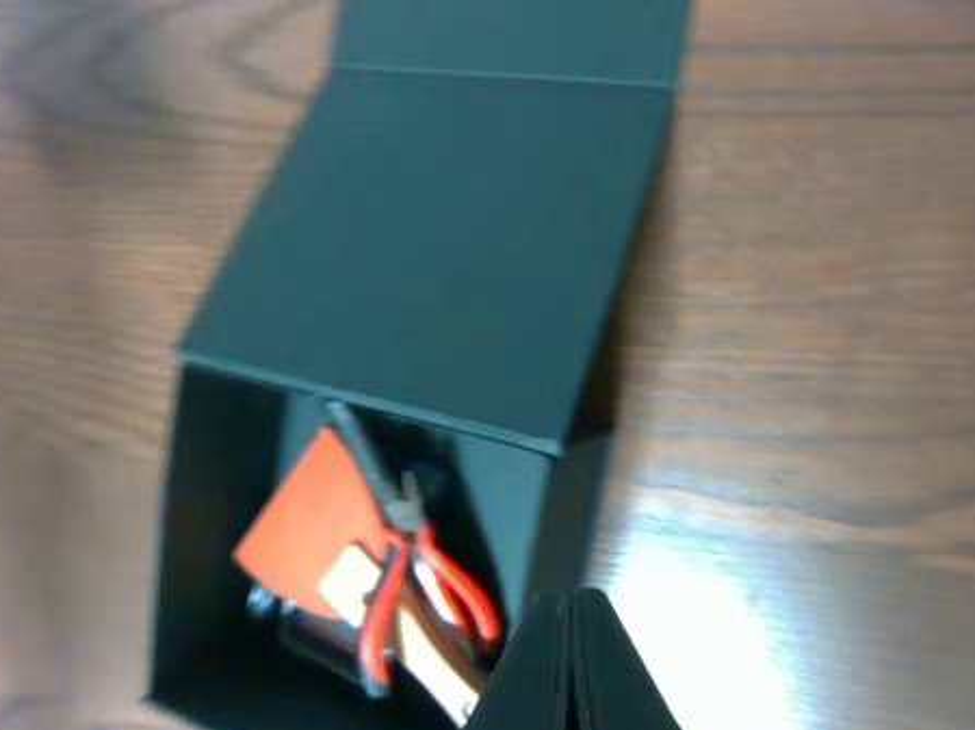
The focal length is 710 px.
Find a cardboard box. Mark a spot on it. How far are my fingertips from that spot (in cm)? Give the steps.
Where the fingertips would meet: at (566, 645), depth ≈ 9.5 cm
Cardboard box: at (412, 293), depth ≈ 31.2 cm
Ahead = object depth - fingertip depth = 31.2 - 9.5 = 21.7 cm
Right of the fingertips ≈ -6.9 cm
Down from the fingertips ≈ -7.6 cm
Distance = sqrt(ahead^2 + right^2 + down^2) = sqrt(21.7^2 + (-6.9)^2 + (-7.6)^2) = 24.0 cm
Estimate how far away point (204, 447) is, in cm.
35.9
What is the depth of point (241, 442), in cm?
38.2
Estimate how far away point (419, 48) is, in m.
0.369
